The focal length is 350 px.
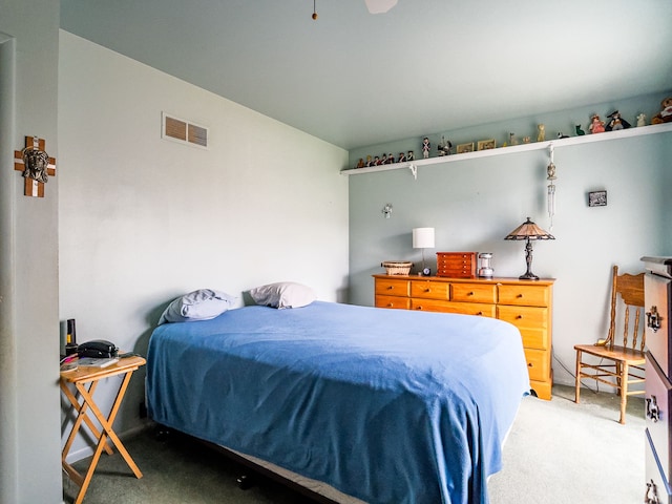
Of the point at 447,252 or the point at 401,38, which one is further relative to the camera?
the point at 447,252

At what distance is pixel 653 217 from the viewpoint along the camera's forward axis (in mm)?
3121

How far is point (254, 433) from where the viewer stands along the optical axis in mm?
1784

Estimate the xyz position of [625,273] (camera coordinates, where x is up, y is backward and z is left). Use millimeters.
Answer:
(-199, -3219, -2678)

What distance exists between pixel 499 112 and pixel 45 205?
3830 mm

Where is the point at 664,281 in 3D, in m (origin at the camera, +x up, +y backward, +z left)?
(-0.07, -0.85, -0.80)

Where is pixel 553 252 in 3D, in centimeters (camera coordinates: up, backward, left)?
(-1, -354, -222)

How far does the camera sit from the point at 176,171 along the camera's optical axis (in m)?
2.84

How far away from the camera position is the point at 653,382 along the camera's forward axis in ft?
3.32

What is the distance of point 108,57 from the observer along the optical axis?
7.92 ft

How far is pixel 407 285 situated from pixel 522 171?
5.58 feet

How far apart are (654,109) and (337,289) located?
371 cm

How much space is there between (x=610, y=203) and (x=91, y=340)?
441cm

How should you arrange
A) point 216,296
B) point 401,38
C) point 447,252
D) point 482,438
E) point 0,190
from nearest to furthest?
1. point 482,438
2. point 0,190
3. point 401,38
4. point 216,296
5. point 447,252

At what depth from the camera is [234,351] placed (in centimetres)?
196

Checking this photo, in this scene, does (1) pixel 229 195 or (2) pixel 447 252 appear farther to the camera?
(2) pixel 447 252

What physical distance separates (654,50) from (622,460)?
9.02 feet

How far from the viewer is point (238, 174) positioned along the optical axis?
335 centimetres

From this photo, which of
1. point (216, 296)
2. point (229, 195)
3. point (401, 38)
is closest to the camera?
point (401, 38)

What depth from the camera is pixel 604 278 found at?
332cm

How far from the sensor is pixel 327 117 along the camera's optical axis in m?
3.67

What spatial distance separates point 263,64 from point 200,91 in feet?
2.41
